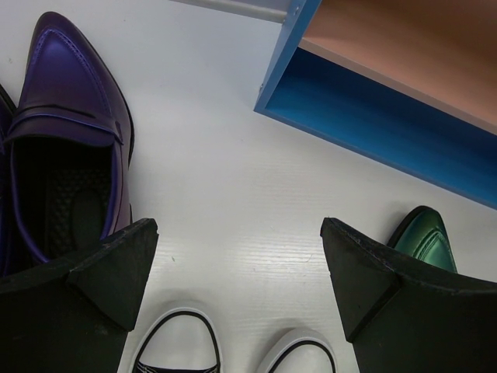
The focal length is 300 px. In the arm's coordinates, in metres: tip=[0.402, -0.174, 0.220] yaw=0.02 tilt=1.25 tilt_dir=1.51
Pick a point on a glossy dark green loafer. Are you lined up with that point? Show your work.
Glossy dark green loafer: at (420, 237)
Spot straight below the gripper: (200, 266)
Offset right in the image ≈ 0.256 m
Offset up in the image ≈ 0.035 m
Image right, in the arm's axes = (cos(yaw), sin(yaw)) = (cos(0.02), sin(0.02)) = (1.000, 0.020)
Image up, in the arm's axes = (-sin(yaw), cos(yaw)) = (-0.020, 1.000)
Move = offset right * image right + offset up * image up = 0.256 * (1.000, 0.020) + 0.035 * (-0.020, 1.000) = (0.255, 0.040) m
Goal = tip + move = (0.402, -0.174) + (0.255, 0.040) = (0.657, -0.134) m
Distance to move = sqrt(0.255^2 + 0.040^2) = 0.258 m
Lined up (within 0.02 m)? 0.258 >= 0.02, so no
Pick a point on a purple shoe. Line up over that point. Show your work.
Purple shoe: at (70, 137)
Spot straight below the gripper: (200, 266)
Offset right in the image ≈ -0.123 m
Offset up in the image ≈ 0.093 m
Image right, in the arm's axes = (cos(yaw), sin(yaw)) = (cos(0.02), sin(0.02)) = (1.000, 0.020)
Image up, in the arm's axes = (-sin(yaw), cos(yaw)) = (-0.020, 1.000)
Move = offset right * image right + offset up * image up = -0.123 * (1.000, 0.020) + 0.093 * (-0.020, 1.000) = (-0.125, 0.091) m
Goal = tip + move = (0.402, -0.174) + (-0.125, 0.091) = (0.277, -0.083) m
Distance to move = sqrt((-0.125)^2 + 0.091^2) = 0.155 m
Already lined up (within 0.02 m)? 0.155 >= 0.02, so no
